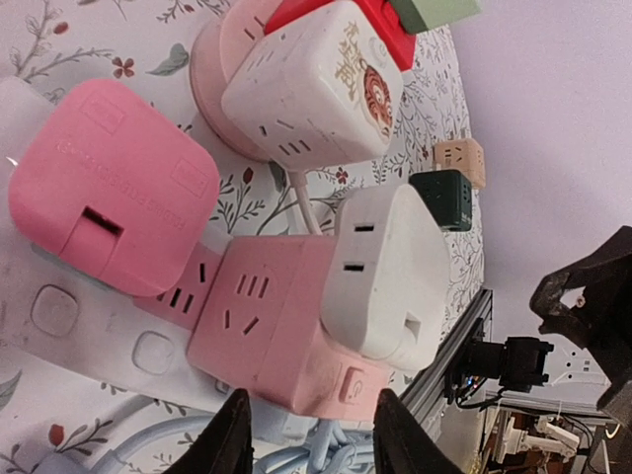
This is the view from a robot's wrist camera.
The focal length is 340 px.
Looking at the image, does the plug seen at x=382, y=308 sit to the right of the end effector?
yes

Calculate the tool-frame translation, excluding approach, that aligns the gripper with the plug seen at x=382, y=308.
right: 0.019 m, up: 0.029 m

